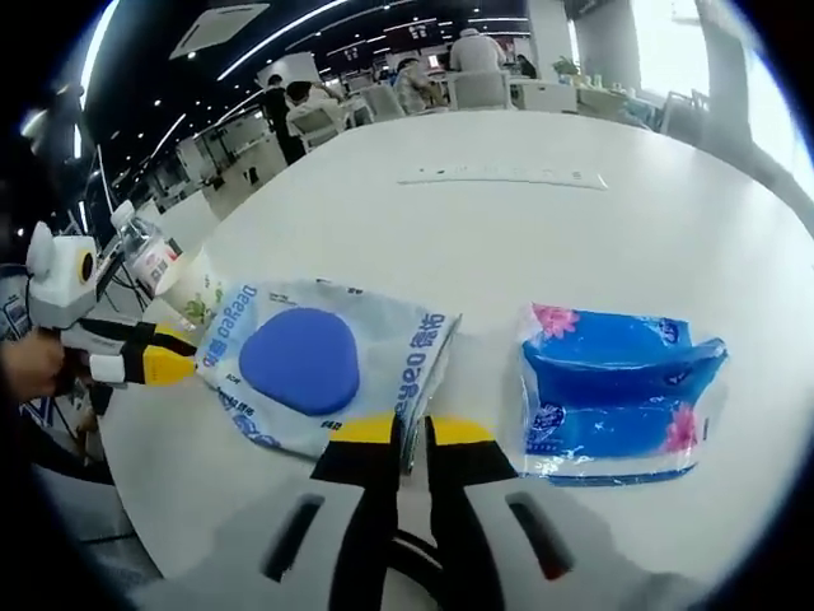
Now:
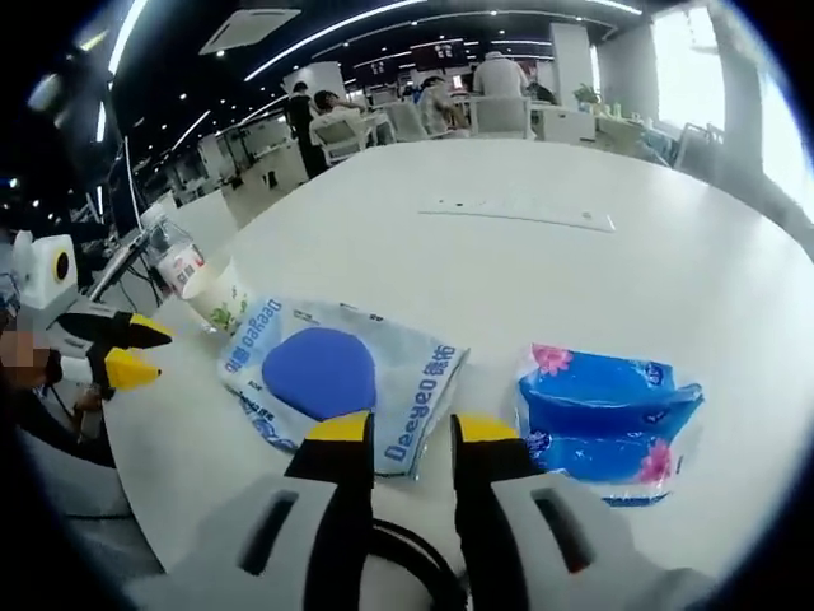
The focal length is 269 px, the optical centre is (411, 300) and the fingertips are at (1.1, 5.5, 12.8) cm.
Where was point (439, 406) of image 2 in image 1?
[429, 383]
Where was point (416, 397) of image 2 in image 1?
[404, 375]
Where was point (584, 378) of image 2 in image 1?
[594, 340]
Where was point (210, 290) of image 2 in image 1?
[181, 281]
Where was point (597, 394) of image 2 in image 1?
[611, 356]
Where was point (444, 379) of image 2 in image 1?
[434, 352]
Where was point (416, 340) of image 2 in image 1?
[399, 310]
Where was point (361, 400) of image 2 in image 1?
[344, 383]
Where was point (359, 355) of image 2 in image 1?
[339, 334]
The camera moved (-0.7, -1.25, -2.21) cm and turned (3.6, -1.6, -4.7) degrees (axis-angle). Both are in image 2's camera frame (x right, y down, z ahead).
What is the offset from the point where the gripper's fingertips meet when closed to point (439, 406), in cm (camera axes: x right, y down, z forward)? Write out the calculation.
In image 1: (429, 383)
Lens distortion: small
Without the rotation = (429, 383) rotated by (-3.6, 1.6, 4.7) degrees = (429, 404)
Shift in x = 429 - 439 = -10 px
Pixels from centre = 429 - 411 = 18 px
Depth = (focal length * move right - pixels from centre * move ahead) / shift = (269 * (-0.7) - 18 * (-2.21)) / (-10) = (-188.3 - (-39.78)) / (-10) = -148.52 / (-10) = 14.9 cm
Right of the camera ≈ 1.6 cm
Down from the camera ≈ 6.2 cm
From the fingertips = (right, down, depth) - fingertips = (1.6, 6.2, 14.9) - (1.1, 5.5, 12.8) = (0.5, 0.7, 2.1) cm
If I closed now, would that point be between the fingertips? no
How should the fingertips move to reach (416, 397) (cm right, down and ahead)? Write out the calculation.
In image 1: (404, 375)
Lens distortion: too large to triangulate
Estimated depth ≈ 16.3 cm
Right of the camera ≈ 0.3 cm
Down from the camera ≈ 6.2 cm
From the fingertips = (right, down, depth) - fingertips = (0.3, 6.2, 16.3) - (1.1, 5.5, 12.8) = (-0.8, 0.7, 3.5) cm
If I closed now, would that point be between the fingertips? no
